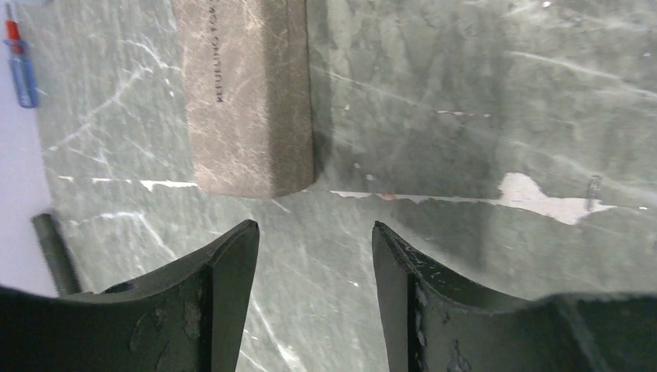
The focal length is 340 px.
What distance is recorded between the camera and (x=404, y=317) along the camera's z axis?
8.6cm

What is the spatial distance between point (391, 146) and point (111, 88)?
0.289 metres

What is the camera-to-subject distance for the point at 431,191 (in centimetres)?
14.7

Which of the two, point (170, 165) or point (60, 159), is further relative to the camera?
point (60, 159)

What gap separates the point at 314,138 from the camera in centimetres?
17.9

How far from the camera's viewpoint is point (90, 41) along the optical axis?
31.9 cm

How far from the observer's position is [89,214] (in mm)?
392

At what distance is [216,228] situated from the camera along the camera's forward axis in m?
0.246

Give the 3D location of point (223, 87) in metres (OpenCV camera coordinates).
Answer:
(-0.051, -0.049, 0.164)

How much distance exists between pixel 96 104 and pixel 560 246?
1.299 feet

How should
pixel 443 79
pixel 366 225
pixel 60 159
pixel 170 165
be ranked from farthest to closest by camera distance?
pixel 60 159 → pixel 170 165 → pixel 366 225 → pixel 443 79

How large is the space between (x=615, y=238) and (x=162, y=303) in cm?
13.8

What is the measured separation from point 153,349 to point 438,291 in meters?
0.058

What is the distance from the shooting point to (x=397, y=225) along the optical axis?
16.0cm

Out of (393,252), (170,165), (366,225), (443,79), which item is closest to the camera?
(393,252)

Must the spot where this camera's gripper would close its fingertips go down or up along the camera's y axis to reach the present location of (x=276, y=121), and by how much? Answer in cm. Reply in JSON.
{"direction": "up", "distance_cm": 4.9}

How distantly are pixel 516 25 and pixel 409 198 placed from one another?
78 mm

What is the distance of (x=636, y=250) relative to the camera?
0.360 feet

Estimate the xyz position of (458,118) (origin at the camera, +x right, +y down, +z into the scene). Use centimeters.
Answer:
(5.3, -2.8, 13.6)

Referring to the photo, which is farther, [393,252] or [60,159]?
[60,159]

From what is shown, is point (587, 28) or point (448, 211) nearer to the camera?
point (587, 28)

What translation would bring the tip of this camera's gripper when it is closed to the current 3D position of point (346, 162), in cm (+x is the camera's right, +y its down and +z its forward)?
(1.6, -3.1, 2.1)

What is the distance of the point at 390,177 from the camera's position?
15.8 centimetres

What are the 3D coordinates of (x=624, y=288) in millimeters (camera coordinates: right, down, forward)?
(102, 34, 113)

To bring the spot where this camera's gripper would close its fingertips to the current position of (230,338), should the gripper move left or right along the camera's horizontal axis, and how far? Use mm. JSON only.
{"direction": "left", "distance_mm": 25}

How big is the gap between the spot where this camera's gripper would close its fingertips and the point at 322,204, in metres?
0.036

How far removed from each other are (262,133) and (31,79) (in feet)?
1.499
